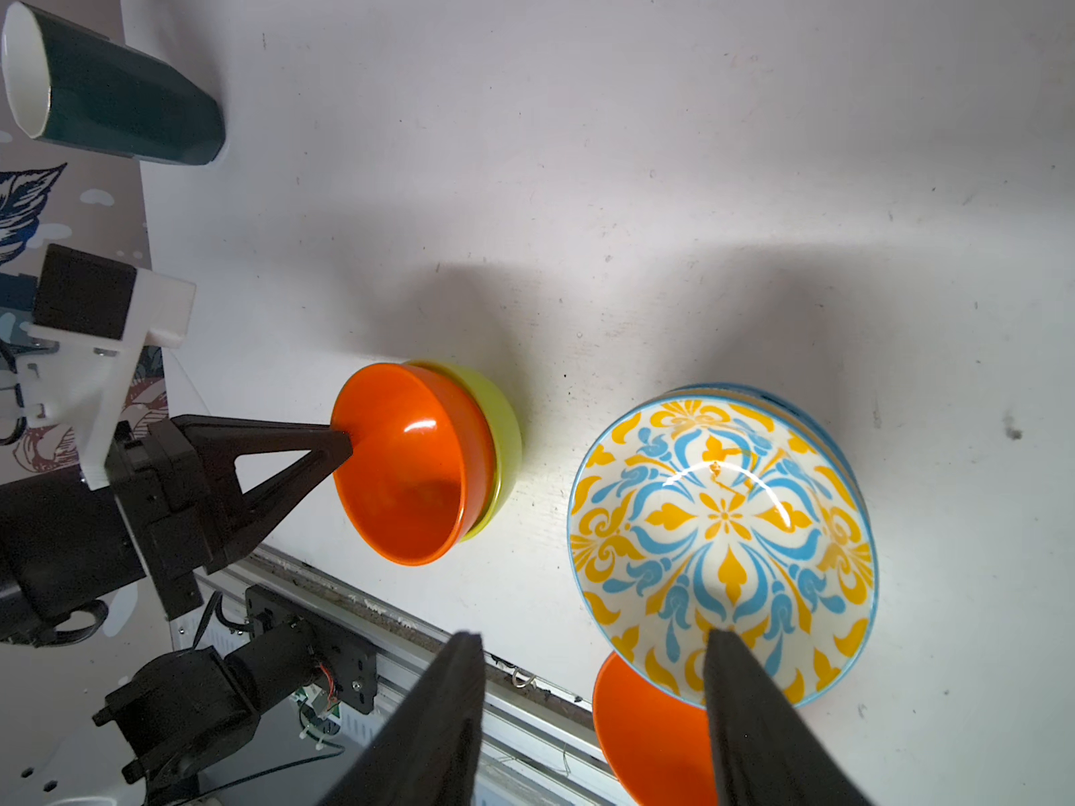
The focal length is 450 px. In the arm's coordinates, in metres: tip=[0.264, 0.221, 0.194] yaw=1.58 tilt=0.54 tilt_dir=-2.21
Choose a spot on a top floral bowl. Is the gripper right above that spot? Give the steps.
Top floral bowl: at (718, 516)
Going straight down, the gripper lands at: (718, 473)
Offset right in the picture ≈ 0.002 m
Offset up in the picture ≈ -0.020 m
Picture right, in the arm's axes = (cos(yaw), sin(yaw)) = (cos(1.58), sin(1.58)) = (-0.009, 1.000)
Picture up, in the arm's axes = (-sin(yaw), cos(yaw)) = (-1.000, -0.009)
Move = offset right × picture right + offset up × picture up = 0.002 × (-0.009, 1.000) + (-0.020) × (-1.000, -0.009) = (0.020, 0.002) m
Goal = tip + move = (0.264, 0.221) + (0.020, 0.002) = (0.284, 0.223) m
Length of the move = √(0.020² + 0.002²) = 0.02010 m
Lined up (within 0.02 m)? 0.02010 ≥ 0.02, so no
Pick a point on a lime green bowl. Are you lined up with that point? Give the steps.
Lime green bowl: at (498, 412)
Going straight down, the gripper lands at: (718, 473)
Offset right in the picture ≈ -0.134 m
Offset up in the picture ≈ 0.015 m
Picture right, in the arm's axes = (cos(yaw), sin(yaw)) = (cos(1.58), sin(1.58)) = (-0.009, 1.000)
Picture up, in the arm's axes = (-sin(yaw), cos(yaw)) = (-1.000, -0.009)
Move = offset right × picture right + offset up × picture up = -0.134 × (-0.009, 1.000) + 0.015 × (-1.000, -0.009) = (-0.014, -0.134) m
Goal = tip + move = (0.264, 0.221) + (-0.014, -0.134) = (0.250, 0.087) m
Length of the move = √((-0.014)² + (-0.134)²) = 0.135 m
Lined up (within 0.02 m)? 0.135 ≥ 0.02, so no
